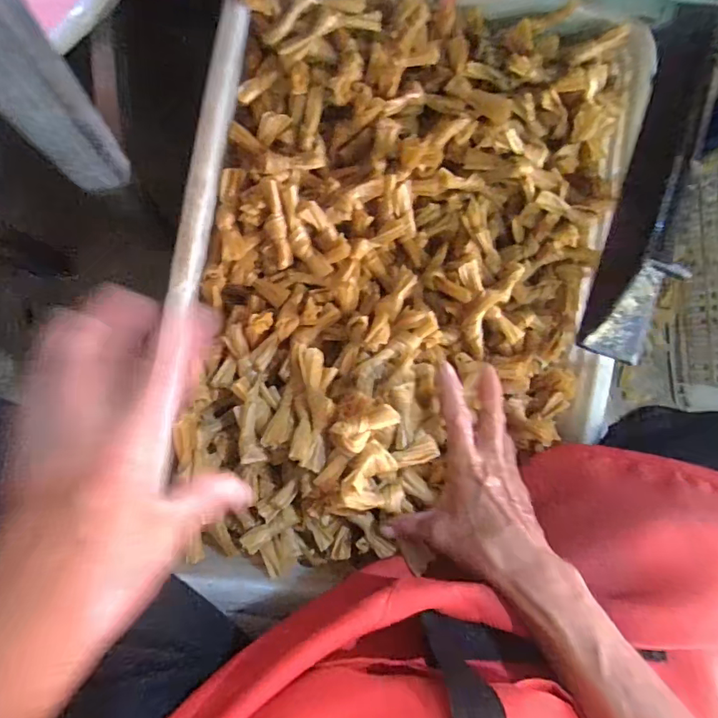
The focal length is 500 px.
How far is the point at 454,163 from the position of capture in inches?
17.60

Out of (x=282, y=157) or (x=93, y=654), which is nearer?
(x=93, y=654)

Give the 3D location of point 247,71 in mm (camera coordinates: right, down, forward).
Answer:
(-92, -237, 400)

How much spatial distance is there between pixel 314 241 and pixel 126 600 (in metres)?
0.31

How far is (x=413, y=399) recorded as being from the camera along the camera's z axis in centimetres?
37.9

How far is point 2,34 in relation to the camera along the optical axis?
186 mm

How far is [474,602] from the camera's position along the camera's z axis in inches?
12.27

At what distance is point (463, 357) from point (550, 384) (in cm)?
8.4

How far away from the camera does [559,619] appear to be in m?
0.30

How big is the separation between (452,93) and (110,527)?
0.41m

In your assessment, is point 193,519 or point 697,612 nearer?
point 193,519

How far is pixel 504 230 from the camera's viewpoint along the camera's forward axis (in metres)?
0.48

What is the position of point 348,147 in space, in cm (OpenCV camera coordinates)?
(-1.0, -18.3, 42.6)

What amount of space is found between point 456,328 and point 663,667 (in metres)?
0.27

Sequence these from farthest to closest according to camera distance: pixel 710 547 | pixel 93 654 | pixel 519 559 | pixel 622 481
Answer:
pixel 622 481, pixel 710 547, pixel 519 559, pixel 93 654

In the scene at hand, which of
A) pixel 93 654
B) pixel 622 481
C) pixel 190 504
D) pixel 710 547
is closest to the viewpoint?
pixel 93 654

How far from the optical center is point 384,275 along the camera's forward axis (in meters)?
0.44

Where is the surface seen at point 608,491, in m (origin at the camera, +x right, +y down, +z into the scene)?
(0.186, 0.099, 0.386)

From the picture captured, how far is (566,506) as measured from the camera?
0.39m

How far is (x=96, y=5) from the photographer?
37.8 centimetres

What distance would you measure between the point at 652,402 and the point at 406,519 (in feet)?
1.90

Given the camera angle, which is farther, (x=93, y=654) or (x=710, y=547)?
(x=710, y=547)

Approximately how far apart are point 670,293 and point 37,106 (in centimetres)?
81.9
